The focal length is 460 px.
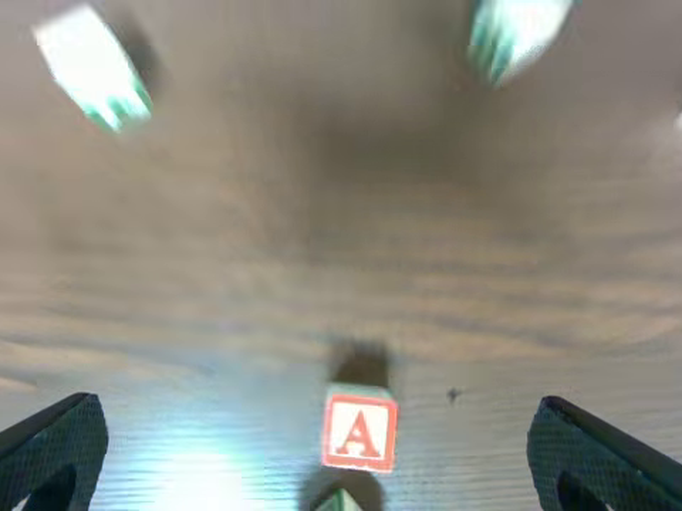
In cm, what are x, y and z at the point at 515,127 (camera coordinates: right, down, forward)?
(9.2, -6.8, 25.1)

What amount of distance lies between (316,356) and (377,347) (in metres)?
0.03

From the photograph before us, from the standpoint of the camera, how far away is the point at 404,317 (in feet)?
0.78

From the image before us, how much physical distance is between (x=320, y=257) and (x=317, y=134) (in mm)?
66

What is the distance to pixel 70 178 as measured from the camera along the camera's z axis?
0.777 ft

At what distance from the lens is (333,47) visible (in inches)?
9.89

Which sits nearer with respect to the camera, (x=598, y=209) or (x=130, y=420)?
(x=130, y=420)

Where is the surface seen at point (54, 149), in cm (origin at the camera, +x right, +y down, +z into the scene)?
(-15.4, -5.7, 23.8)

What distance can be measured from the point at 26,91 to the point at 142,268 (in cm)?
12.0

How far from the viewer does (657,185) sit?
0.25 metres

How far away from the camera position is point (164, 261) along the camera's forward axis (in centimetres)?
23.4

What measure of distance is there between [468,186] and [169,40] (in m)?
0.18

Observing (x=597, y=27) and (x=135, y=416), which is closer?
(x=135, y=416)

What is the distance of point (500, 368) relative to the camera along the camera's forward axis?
23.6cm

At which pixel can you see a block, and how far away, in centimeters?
[361, 432], 20.0 centimeters

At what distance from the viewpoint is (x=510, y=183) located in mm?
247

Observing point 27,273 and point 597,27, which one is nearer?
point 27,273

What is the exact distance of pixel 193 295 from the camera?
0.23 m
